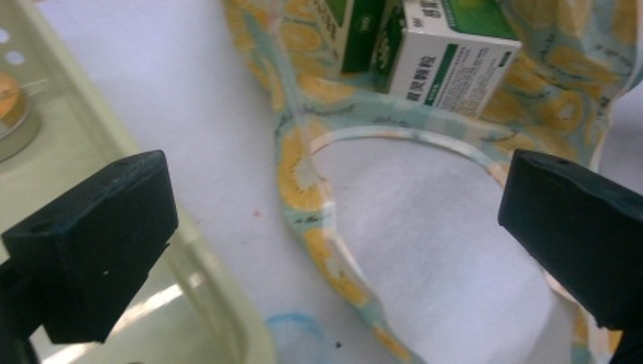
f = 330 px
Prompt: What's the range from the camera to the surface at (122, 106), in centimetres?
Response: 24.1 cm

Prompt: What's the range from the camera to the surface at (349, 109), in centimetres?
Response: 24.4 cm

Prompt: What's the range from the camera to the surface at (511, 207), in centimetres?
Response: 8.0 cm

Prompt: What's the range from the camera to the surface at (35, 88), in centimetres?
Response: 23.5 cm

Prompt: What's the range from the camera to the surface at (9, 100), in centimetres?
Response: 19.8 cm

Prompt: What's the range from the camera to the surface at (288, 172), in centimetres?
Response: 19.0 cm

